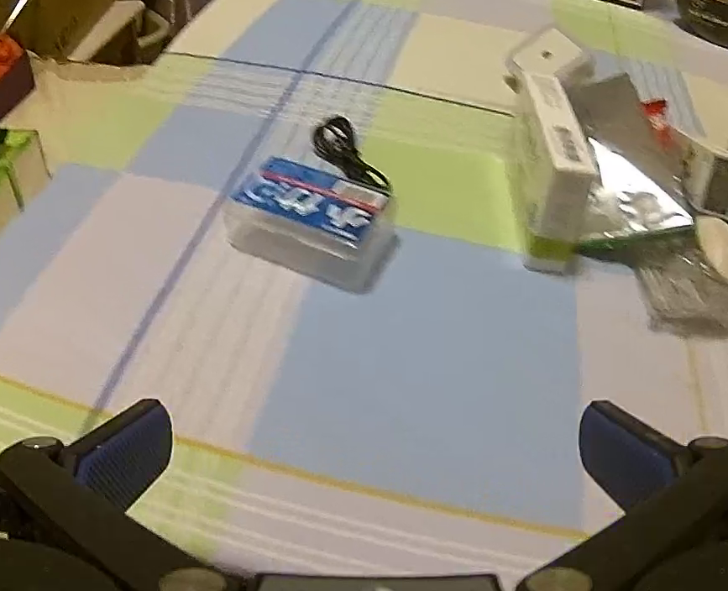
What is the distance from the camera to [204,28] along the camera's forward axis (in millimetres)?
542

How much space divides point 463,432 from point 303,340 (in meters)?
0.090

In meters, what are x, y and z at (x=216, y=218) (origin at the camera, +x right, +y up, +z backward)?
(-0.088, 0.045, -0.366)

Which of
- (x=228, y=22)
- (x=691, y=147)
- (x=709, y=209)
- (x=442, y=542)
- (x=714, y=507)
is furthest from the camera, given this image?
(x=228, y=22)

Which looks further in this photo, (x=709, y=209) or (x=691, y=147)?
(x=691, y=147)

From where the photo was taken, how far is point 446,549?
23.8 centimetres

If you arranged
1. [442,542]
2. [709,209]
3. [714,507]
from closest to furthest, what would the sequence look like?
[714,507], [442,542], [709,209]

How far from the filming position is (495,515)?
0.818ft

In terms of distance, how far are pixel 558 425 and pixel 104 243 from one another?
0.265 metres

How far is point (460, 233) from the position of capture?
37.6cm

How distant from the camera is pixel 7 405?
10.22 inches

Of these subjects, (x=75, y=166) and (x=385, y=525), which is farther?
(x=75, y=166)

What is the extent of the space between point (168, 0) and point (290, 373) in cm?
174.1

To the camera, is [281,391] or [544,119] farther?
[544,119]

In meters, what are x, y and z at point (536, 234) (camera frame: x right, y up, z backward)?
(0.095, 0.033, -0.338)

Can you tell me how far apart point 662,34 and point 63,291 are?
2.296 feet

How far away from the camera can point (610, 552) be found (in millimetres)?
66

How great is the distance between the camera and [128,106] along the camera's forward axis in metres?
0.446

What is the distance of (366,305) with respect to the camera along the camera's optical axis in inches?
12.89

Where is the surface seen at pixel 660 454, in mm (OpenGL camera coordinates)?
(51, -28, -98)

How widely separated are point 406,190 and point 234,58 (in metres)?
0.220

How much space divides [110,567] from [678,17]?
2.887 feet

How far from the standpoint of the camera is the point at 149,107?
1.468 feet
